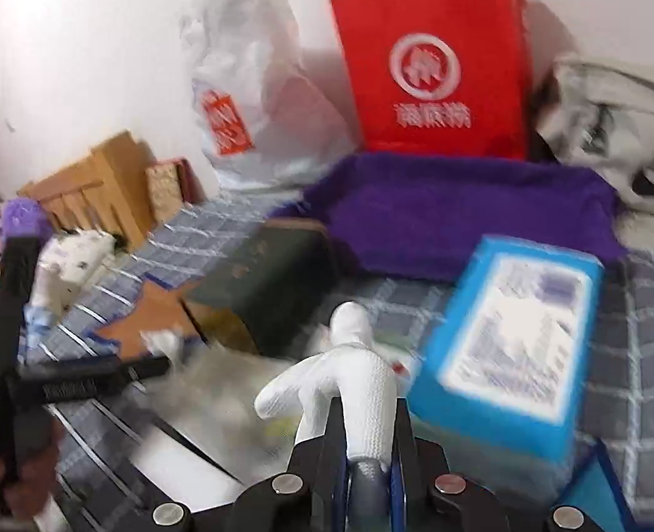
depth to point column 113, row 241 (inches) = 47
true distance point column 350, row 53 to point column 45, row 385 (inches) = 19
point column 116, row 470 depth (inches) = 9
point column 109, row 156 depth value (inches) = 35
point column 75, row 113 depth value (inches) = 41
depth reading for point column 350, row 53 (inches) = 18
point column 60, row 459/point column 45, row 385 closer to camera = point column 45, row 385
